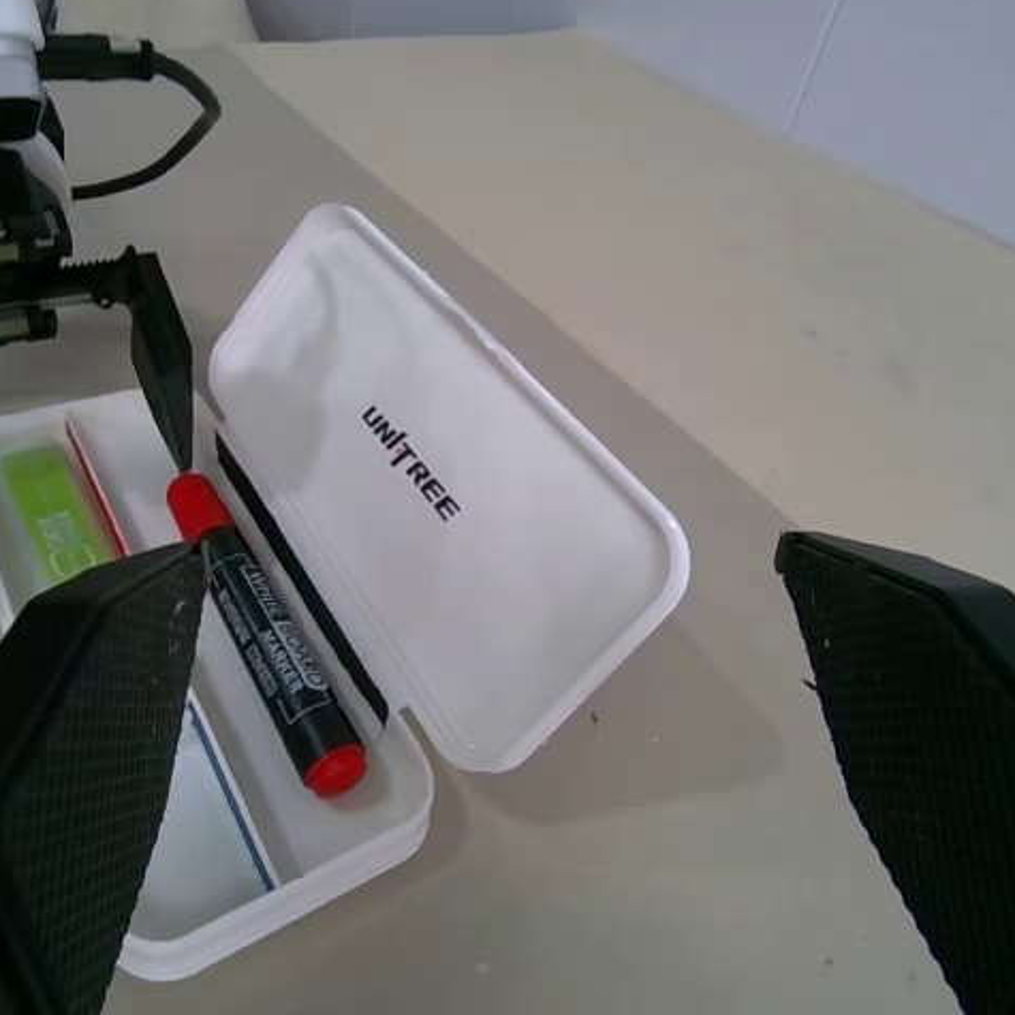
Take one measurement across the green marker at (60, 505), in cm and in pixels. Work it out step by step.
Real size: about 2.2 cm
Endpoints: (24, 523), (86, 494)
Apparent size = sqrt((86 - 24)^2 + (523 - 494)^2) = 68 px
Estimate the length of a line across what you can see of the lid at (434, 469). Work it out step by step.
Real size: about 9.6 cm
Endpoints: (317, 587), (529, 375)
Apparent size = sqrt((529 - 317)^2 + (587 - 375)^2) = 300 px
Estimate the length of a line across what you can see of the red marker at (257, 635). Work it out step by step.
Real size: about 1.8 cm
Endpoints: (237, 647), (291, 618)
Apparent size = sqrt((291 - 237)^2 + (647 - 618)^2) = 61 px
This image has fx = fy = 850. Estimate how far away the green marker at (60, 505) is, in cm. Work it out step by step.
Depth = focal length * real size / apparent size = 850 * 2.2 / 68 = 27.5 cm
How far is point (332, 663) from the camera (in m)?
0.26
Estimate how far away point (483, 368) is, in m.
0.26
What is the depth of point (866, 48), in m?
0.69
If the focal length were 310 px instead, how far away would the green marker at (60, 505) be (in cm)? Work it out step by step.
Depth = focal length * real size / apparent size = 310 * 2.2 / 68 = 10.0 cm
